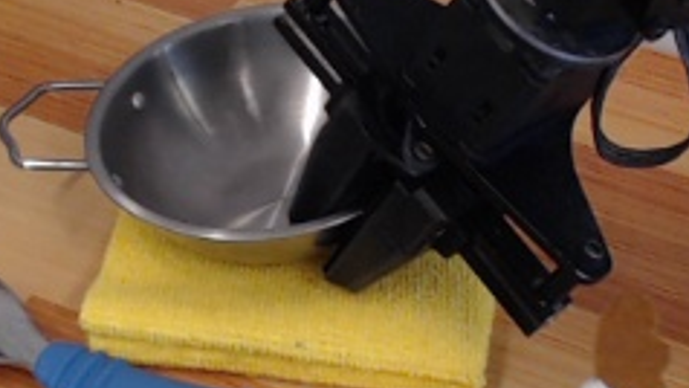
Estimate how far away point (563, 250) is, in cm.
39.7
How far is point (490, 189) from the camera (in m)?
0.400
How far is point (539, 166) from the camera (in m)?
0.408
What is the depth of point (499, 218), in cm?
41.9
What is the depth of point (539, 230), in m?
0.397
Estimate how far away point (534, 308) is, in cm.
41.2
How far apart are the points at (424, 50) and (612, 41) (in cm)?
4.6
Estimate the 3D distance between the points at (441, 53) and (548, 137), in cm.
3.9
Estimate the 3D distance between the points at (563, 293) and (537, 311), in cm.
0.9
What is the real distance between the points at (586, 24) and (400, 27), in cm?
6.1
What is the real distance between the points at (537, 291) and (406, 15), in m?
0.072
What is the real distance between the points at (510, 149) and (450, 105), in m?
0.020
